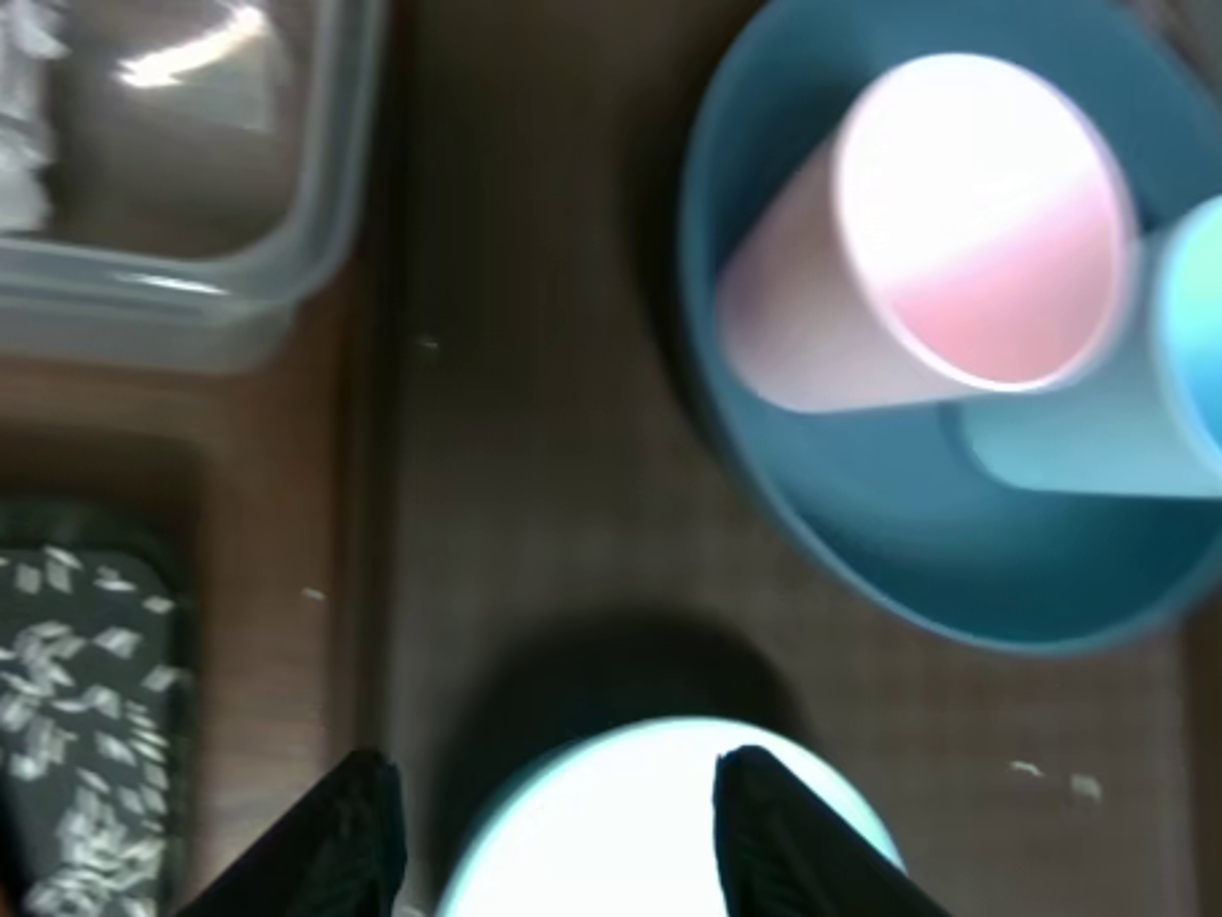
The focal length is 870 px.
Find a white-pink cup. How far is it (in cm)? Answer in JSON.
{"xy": [928, 280], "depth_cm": 24.4}
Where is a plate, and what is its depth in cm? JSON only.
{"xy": [1030, 572], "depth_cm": 26.5}
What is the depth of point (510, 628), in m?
0.238
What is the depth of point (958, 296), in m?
0.235
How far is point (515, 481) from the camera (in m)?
0.242
